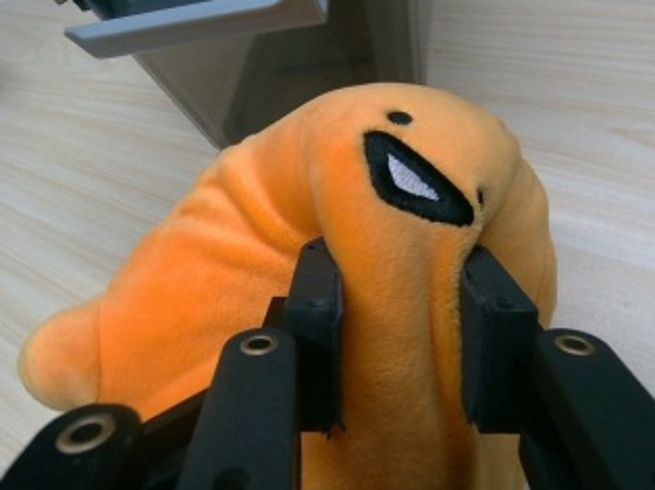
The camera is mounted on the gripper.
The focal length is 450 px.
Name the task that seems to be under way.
Picking up a soft toy
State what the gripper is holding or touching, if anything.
The gripper is squeezing an orange plush toy between its two black jaws.
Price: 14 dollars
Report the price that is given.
14 dollars
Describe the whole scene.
Two black gripper jaws are pinching an orange plush toy with small black eyes and an open mouth. The toy is over a pale wood-grain surface. Behind it is a grey container with a lighter rim, partly out of view.
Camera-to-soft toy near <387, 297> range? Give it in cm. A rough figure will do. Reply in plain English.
Close to 8 cm.
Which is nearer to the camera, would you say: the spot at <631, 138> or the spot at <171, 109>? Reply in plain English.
Pretty sure it's the spot at <631, 138>.
